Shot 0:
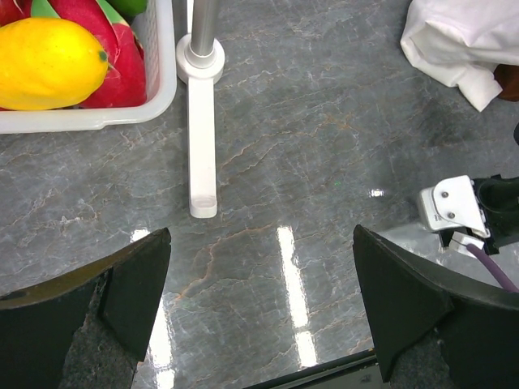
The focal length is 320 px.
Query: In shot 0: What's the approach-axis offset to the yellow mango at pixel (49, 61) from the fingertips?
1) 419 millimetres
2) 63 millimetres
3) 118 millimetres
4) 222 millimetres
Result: 3)
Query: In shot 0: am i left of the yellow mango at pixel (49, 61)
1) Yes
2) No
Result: 2)
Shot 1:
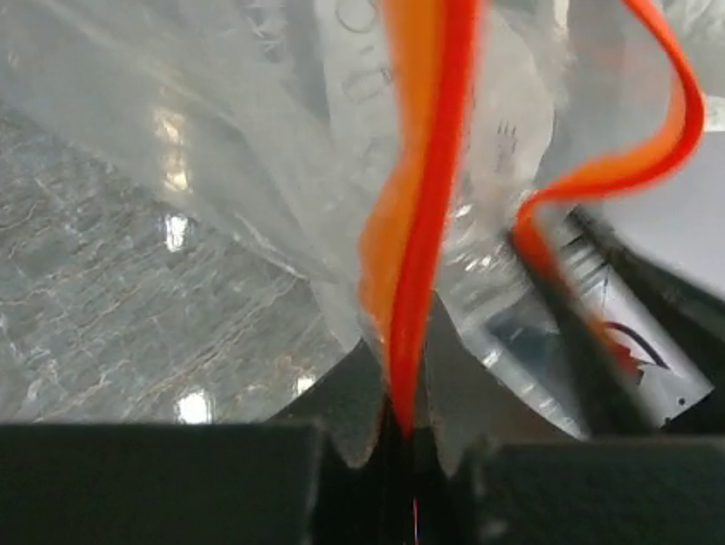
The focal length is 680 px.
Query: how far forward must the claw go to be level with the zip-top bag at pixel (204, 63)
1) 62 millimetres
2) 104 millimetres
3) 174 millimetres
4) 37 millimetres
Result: 3)
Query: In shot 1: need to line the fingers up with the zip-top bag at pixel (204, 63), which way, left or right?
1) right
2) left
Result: 2)
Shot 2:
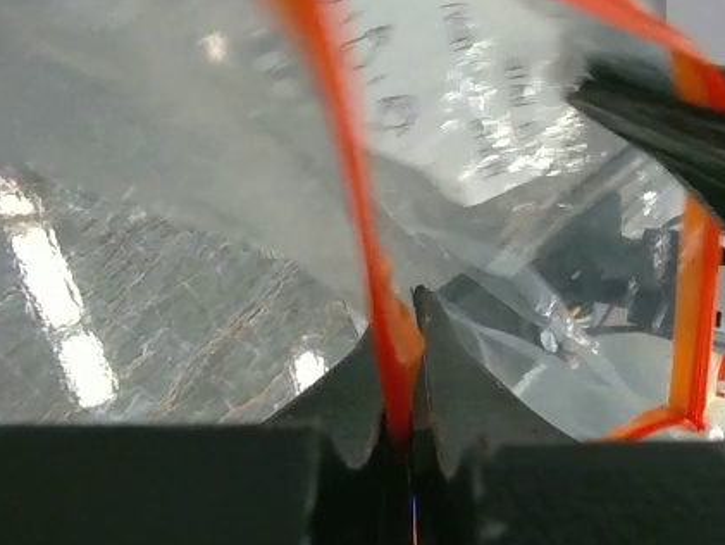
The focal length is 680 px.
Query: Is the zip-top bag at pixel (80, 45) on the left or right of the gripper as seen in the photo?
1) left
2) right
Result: 1)
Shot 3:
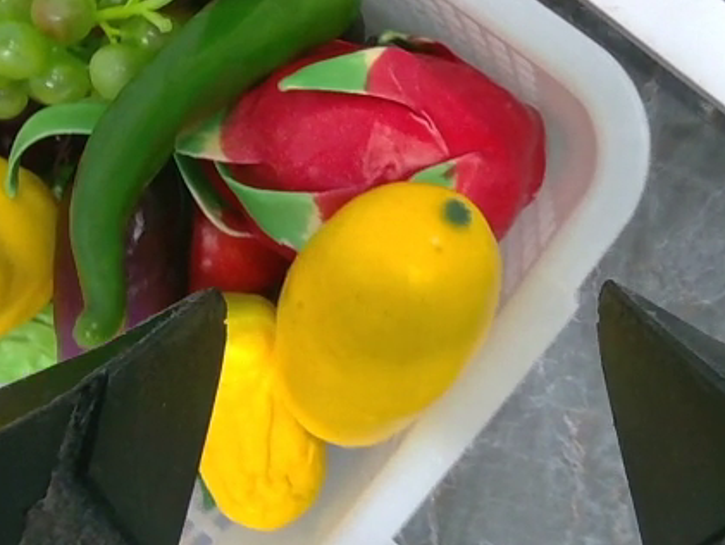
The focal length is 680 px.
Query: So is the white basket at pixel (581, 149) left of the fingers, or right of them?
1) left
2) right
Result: 2)
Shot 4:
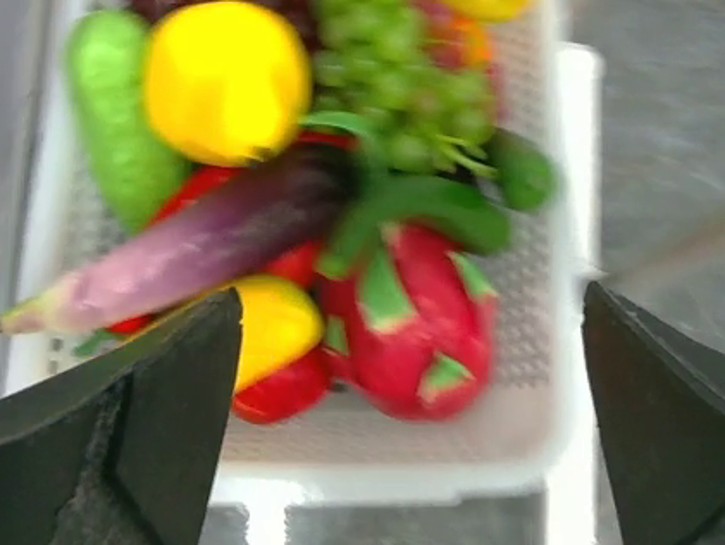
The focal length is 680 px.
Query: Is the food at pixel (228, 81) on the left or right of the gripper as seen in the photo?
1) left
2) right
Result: 1)
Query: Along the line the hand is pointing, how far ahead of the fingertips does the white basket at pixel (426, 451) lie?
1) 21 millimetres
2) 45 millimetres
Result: 2)
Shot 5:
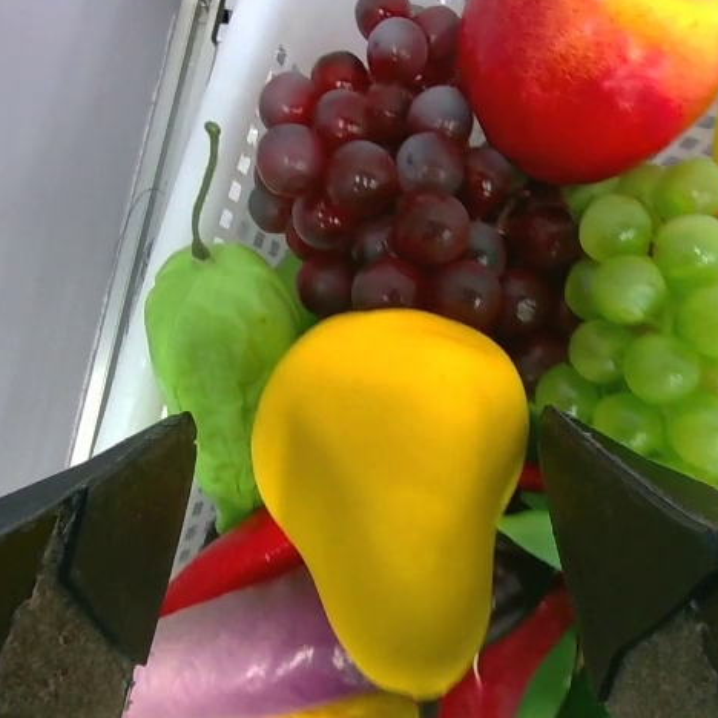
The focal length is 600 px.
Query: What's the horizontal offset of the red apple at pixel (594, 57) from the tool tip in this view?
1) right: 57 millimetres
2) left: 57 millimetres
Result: 1)
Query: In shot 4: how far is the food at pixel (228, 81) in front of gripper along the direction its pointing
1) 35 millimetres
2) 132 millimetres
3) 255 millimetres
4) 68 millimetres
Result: 2)
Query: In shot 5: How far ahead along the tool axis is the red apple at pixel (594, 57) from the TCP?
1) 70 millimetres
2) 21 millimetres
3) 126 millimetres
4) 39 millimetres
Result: 1)
